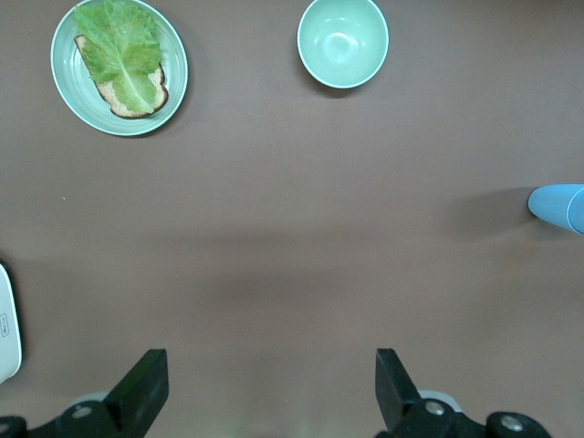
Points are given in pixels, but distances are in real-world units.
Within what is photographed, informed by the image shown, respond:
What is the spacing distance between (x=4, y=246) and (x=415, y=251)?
71.3cm

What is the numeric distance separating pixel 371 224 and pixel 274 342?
0.283 m

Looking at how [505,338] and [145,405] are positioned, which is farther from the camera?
[505,338]

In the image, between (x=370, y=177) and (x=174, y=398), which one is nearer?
(x=370, y=177)

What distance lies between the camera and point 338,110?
584 millimetres

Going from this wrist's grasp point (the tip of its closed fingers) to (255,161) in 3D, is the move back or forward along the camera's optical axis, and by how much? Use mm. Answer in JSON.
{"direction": "forward", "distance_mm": 427}

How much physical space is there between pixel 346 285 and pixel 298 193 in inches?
7.41

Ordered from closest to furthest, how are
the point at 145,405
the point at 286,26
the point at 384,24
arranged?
the point at 145,405 < the point at 384,24 < the point at 286,26

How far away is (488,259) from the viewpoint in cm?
65.2

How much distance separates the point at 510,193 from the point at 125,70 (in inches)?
26.35

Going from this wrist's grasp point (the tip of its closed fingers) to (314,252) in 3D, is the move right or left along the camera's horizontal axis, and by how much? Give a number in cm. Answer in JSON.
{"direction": "right", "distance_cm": 4.5}

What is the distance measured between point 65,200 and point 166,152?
189 mm

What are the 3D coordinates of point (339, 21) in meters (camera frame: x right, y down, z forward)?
(0.069, -0.309, 0.538)

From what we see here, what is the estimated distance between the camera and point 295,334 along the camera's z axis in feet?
2.155

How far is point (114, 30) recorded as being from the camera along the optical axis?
1.679ft

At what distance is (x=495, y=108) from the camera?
1.965ft

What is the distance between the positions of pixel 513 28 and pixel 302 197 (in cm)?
44.3

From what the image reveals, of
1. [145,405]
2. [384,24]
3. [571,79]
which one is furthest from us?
[571,79]

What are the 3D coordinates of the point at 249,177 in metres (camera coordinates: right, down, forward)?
(-0.076, -0.077, 0.596)

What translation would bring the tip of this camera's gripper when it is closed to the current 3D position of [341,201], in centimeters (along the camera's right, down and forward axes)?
(9.1, -10.0, 44.9)

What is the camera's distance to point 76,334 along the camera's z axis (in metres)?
0.632

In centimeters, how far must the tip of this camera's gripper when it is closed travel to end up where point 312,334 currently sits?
51.8

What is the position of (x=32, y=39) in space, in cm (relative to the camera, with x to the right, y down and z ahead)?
(-40.0, -28.0, 53.6)

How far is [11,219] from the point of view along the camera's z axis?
0.586 metres

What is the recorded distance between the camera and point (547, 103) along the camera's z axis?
1.978 ft

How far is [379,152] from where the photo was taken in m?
0.601

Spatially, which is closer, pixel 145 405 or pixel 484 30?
pixel 145 405
